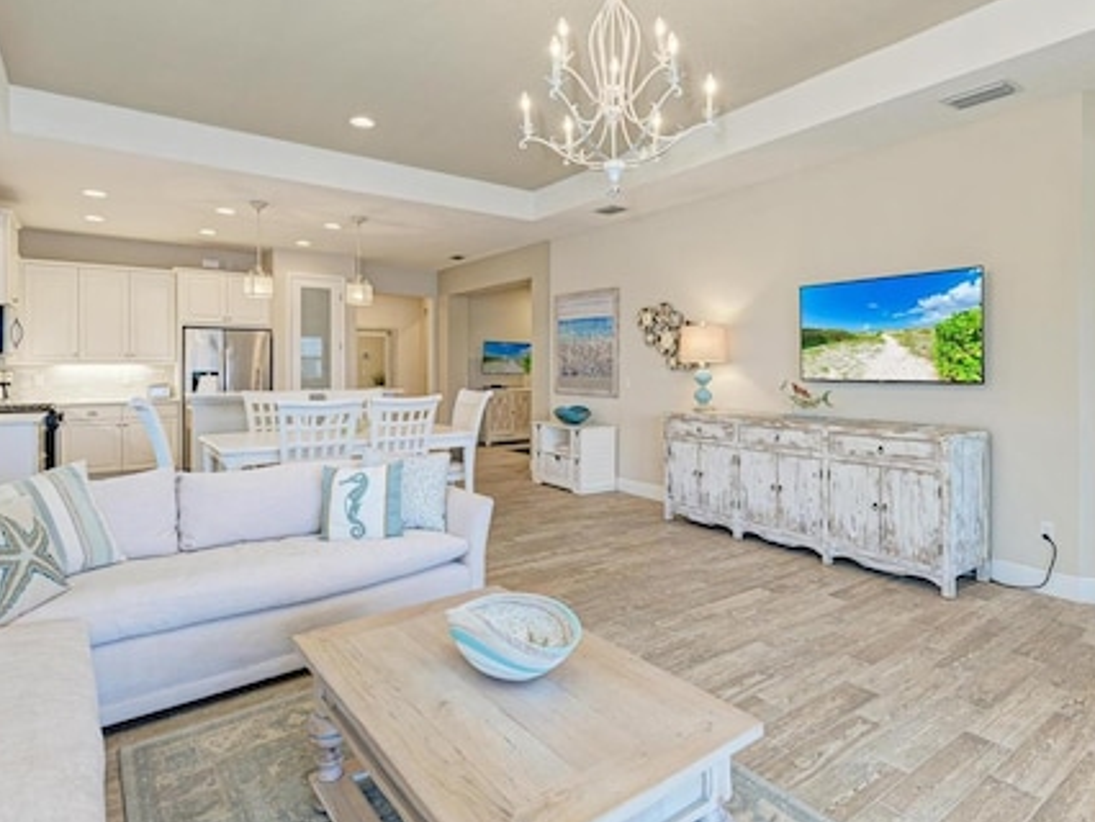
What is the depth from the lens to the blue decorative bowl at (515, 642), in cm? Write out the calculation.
Opposite edges: (448, 635), (584, 635)
Physical size across the line of sight ≈ 36.0 cm
Apparent size = 584 - 448 = 136 px
Focal length ≈ 680 px
Depth = focal length · physical size / apparent size = 680 · 36.0 / 136 = 180.0 cm
